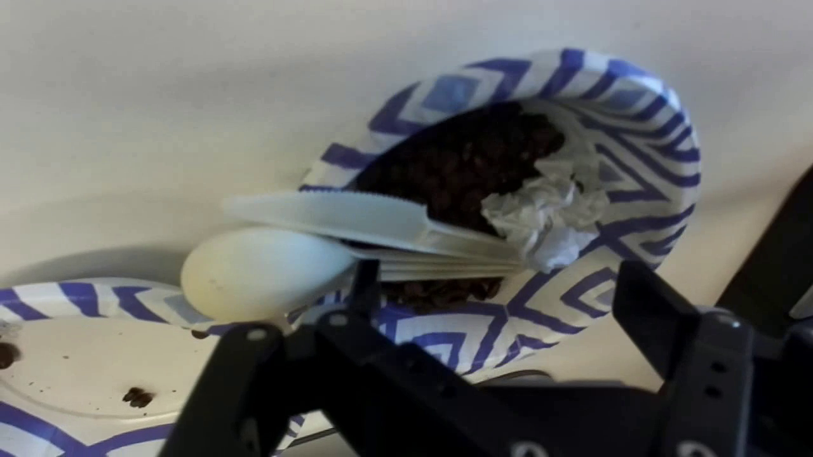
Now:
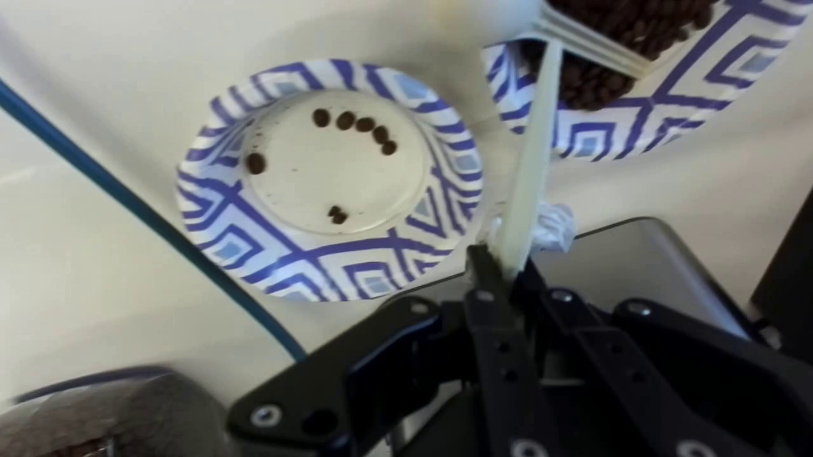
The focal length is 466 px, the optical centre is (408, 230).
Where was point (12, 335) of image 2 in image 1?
out of view
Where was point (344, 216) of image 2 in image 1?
[148, 397]
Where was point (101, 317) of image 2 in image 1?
out of view
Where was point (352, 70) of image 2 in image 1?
[96, 296]
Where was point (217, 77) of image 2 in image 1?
out of view
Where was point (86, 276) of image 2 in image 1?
out of view
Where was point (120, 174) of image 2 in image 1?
out of view
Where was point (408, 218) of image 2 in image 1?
hidden
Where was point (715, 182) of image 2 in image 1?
[588, 354]
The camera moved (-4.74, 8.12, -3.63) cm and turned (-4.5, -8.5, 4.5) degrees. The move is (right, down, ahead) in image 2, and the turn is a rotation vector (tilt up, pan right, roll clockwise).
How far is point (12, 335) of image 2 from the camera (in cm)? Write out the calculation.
Same point in image 1: out of view, so can't triangulate
Depth ≈ 30.9 cm
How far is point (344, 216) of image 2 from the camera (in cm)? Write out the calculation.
Same point in image 1: (148, 397)
Lens distortion: small
Without the rotation = (148, 397) rotated by (4.5, 8.5, -4.5) degrees = (248, 363)
Parallax in y = 363 − 216 = 147 px
Pixels from centre = 363 − 230 = 133 px
Depth = (focal length × move down − pixels from centre × move ahead) / parallax = (466 × 8.12 − 133 × (-3.63)) / 147 = (3783.92 − (-482.79)) / 147 = 4266.71 / 147 = 29.0 cm
